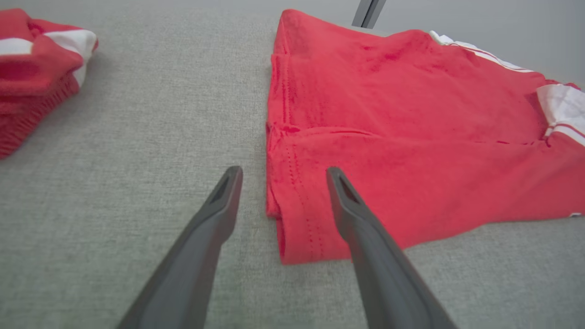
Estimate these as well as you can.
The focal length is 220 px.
Under 27 cm from the camera, point (152, 133)? (yes/no) -> Yes
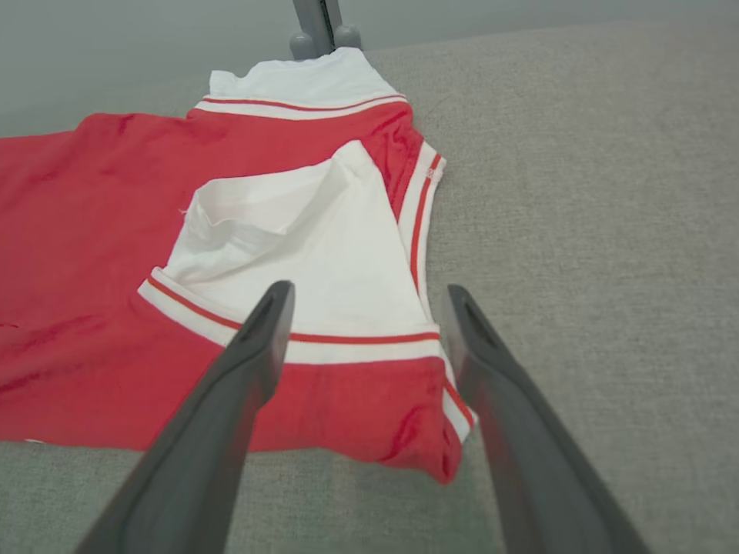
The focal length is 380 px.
Under 9 cm from the camera, point (222, 185)? (yes/no) -> No
